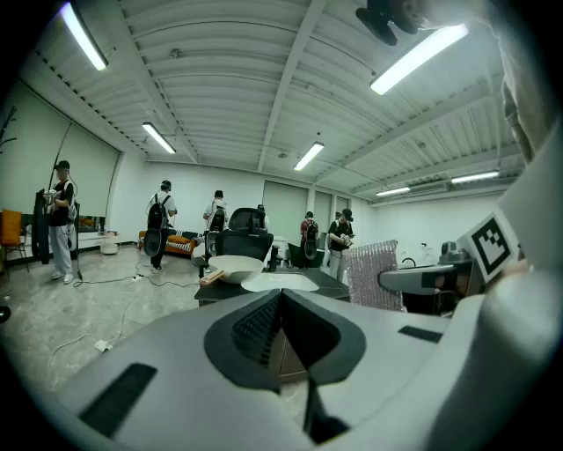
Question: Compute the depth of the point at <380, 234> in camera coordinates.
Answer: The depth of the point at <380, 234> is 4.52 m.

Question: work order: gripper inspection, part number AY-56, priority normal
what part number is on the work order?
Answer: the part number is AY-56.

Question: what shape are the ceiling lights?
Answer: long, thin strips

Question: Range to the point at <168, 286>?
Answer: Looking through the camera, the point at <168, 286> is about 1.56 m away.

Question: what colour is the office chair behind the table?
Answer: the office chair is black.

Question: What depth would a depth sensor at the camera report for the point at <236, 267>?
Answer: The estimated depth of the point at <236, 267> from the camera is 0.80 m.

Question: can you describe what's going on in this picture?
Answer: it's a wide fisheye view of a white room with a metal ceiling and long strip lights. several people in caps are standing around, some wearing backpacks, and there's a dark table with pale dishes on it and an office chair behind. a gripper fills the bottom of the view.

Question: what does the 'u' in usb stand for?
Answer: universal

